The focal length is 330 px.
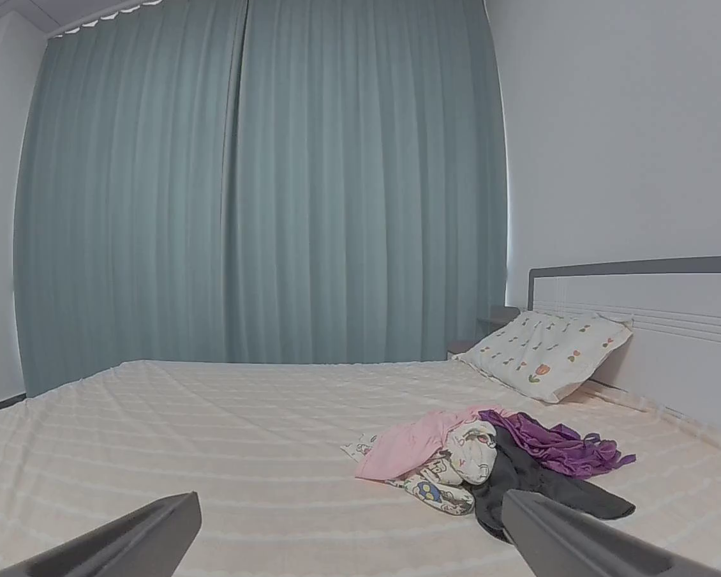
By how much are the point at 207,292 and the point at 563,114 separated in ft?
6.624

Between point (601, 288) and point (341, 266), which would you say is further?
point (341, 266)

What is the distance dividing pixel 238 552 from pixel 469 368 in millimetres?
1226

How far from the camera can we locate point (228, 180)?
70.98 inches

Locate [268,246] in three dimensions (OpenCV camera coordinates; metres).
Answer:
(-0.506, -0.239, 1.811)

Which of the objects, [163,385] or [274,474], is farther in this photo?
[163,385]

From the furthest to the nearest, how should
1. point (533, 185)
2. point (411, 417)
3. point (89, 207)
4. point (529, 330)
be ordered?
point (89, 207) > point (533, 185) > point (529, 330) > point (411, 417)

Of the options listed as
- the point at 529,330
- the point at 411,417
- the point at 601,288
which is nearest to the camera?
the point at 411,417

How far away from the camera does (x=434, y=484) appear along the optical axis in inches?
18.63

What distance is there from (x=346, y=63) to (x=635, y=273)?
6.184 ft

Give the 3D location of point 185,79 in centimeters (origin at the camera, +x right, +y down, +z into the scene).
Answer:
(-107.5, -135.8, 178.8)

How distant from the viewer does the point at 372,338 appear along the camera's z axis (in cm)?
184.7

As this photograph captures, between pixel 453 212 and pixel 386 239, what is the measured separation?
42.8cm

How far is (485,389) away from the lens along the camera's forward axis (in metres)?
1.054

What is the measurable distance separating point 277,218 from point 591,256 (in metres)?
1.533

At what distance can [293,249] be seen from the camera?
182.0 cm

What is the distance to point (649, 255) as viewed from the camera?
0.853m

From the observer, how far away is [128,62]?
175.8 cm

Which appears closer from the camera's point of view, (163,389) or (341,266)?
(163,389)

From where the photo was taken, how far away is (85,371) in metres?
1.754

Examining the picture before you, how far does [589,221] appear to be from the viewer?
46.08 inches

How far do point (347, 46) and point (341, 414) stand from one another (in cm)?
211.0

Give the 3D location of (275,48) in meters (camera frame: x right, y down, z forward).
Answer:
(-0.510, -1.513, 1.822)
